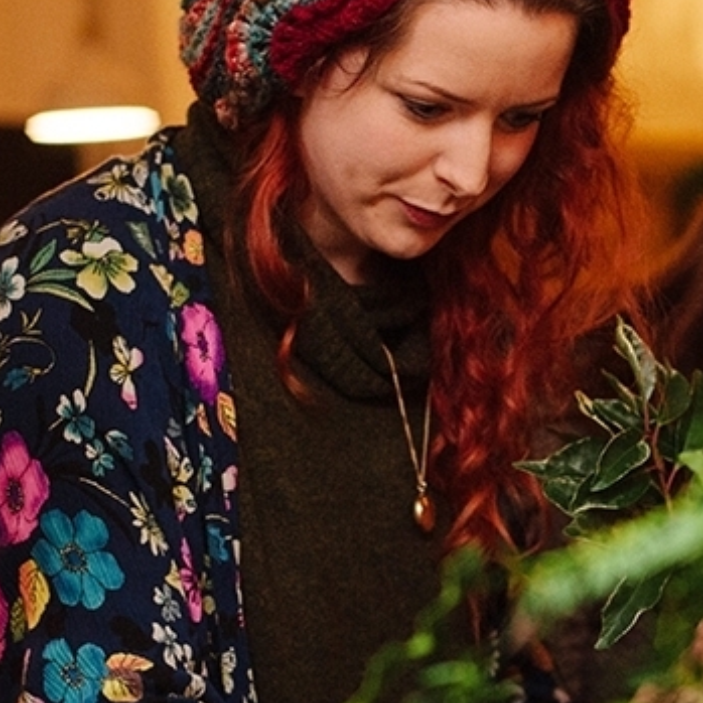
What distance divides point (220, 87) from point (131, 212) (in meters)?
0.10

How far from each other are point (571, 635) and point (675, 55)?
485 cm

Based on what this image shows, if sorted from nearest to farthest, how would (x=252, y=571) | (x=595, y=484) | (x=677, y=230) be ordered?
(x=595, y=484), (x=252, y=571), (x=677, y=230)

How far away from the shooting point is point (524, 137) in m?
1.52

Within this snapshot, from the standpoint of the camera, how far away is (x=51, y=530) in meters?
1.33

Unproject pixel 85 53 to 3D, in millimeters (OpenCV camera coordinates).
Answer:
(-620, -695, 5688)

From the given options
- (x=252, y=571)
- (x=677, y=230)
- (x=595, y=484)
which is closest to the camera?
(x=595, y=484)

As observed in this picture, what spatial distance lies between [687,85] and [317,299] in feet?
16.8

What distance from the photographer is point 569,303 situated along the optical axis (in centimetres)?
166

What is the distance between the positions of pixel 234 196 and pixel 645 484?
0.39 meters

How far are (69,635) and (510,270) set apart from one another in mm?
482

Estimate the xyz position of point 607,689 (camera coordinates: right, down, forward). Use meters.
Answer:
(0.18, 0.24, 1.73)

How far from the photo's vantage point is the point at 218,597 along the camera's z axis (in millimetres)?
1421

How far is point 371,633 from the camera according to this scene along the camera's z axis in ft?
4.95

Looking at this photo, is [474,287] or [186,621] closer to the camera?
[186,621]

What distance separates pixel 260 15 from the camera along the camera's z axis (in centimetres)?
143

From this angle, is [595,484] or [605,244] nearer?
[595,484]

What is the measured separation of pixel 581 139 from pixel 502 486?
0.24 metres

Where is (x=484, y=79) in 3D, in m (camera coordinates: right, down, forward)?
(0.08, -0.16, 1.44)

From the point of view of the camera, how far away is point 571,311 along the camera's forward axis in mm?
1656

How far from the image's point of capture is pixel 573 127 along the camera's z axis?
163cm

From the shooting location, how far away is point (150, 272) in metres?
1.44
